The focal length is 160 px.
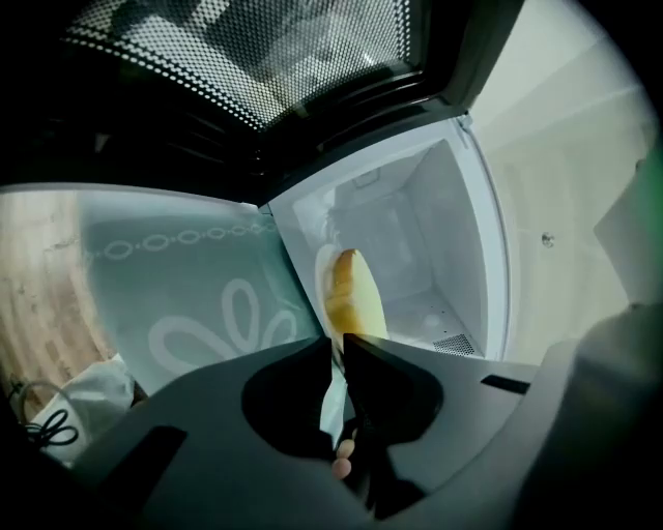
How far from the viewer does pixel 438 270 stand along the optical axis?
0.330 meters

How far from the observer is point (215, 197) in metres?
0.113

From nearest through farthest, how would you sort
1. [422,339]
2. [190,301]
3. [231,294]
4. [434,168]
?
[190,301] < [231,294] < [434,168] < [422,339]

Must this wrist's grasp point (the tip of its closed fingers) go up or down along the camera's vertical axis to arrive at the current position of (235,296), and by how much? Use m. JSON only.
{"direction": "up", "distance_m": 0.023}

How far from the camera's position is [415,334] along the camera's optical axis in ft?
0.851

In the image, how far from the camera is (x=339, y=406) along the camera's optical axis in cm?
18.8

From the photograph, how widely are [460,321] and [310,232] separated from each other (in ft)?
0.997

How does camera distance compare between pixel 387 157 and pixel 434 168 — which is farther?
pixel 434 168

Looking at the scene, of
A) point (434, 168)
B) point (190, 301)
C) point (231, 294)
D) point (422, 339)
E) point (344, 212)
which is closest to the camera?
point (190, 301)

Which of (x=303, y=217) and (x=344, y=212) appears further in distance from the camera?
(x=344, y=212)

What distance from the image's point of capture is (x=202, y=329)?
0.087m

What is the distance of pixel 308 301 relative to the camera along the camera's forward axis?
0.704 ft

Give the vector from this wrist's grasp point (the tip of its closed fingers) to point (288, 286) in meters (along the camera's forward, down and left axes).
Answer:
(0.081, -0.023, 0.064)

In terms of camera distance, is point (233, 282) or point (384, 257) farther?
point (384, 257)

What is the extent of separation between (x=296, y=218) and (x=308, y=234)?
2.2 cm

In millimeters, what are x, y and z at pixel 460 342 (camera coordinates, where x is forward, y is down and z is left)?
(192, 128, -202)

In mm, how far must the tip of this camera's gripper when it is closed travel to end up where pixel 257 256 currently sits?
119

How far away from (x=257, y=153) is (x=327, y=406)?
29.5cm

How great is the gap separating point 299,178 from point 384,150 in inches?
3.41

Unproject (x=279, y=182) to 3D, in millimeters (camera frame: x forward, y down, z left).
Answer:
(140, -78, 53)

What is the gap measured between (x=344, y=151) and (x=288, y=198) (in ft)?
0.254

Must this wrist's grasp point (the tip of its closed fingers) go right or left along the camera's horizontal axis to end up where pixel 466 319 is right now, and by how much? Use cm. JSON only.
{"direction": "right", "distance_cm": 21.8}

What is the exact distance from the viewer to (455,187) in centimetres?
13.8

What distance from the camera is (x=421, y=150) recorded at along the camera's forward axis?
132mm

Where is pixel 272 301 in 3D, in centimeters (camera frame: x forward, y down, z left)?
(16.0, 4.3, 6.5)

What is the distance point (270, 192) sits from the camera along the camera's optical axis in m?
0.148

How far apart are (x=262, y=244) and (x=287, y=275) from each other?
0.050 meters
